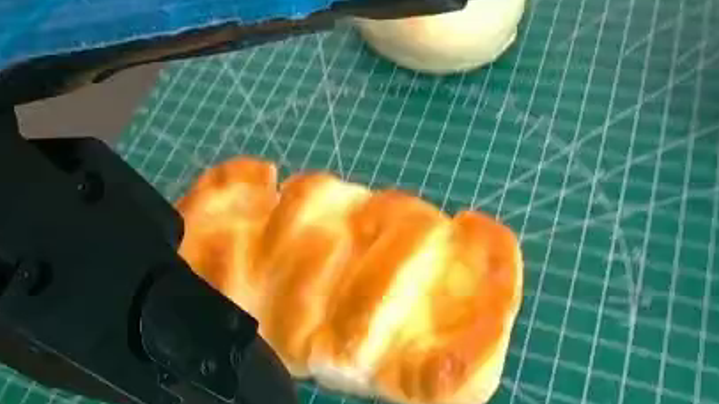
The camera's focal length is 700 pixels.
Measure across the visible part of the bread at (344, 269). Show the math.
Real size: about 5.7 cm
Endpoints: (316, 379), (365, 188)
Size in pixels = sqrt((365 - 316)^2 + (379 - 188)^2) = 197 px
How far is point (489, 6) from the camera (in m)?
0.255
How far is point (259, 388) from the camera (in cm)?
10.5
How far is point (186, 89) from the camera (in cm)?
30.7
